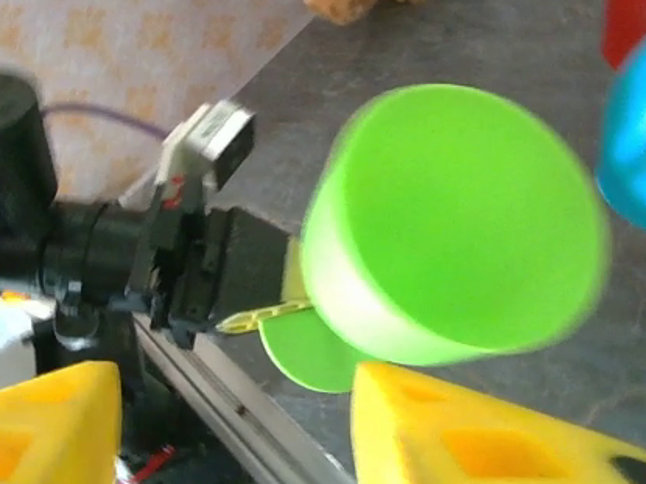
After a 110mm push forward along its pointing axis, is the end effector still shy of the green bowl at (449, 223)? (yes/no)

No

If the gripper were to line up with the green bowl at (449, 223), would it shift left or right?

Right

